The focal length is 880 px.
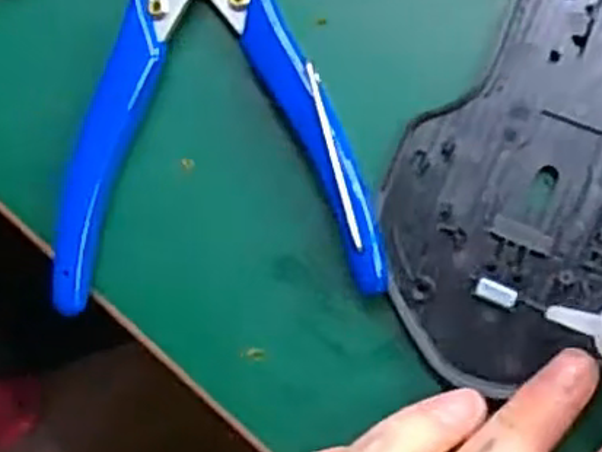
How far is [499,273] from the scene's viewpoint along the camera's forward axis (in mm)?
229

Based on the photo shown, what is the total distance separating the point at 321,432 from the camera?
0.783 feet

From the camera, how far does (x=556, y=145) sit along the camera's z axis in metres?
0.230

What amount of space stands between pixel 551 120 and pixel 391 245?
0.052m

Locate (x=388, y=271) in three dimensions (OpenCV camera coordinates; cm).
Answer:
(2.3, 1.2, 22.9)

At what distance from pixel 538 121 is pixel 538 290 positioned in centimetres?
4.4

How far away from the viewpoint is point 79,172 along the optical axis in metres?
0.245

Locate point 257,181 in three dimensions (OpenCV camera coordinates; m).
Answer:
(-0.012, -0.012, 0.245)

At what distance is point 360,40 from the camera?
242 millimetres

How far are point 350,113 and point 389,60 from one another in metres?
0.018

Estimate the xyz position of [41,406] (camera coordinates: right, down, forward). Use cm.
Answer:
(-29.8, 20.7, 100.5)

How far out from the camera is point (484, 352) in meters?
0.230

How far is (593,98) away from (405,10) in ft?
0.179

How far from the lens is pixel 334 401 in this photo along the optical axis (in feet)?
0.782

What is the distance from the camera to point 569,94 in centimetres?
23.0

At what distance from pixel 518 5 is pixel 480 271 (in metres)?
0.071

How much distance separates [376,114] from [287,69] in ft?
0.088

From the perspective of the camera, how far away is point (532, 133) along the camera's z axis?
23.2 cm
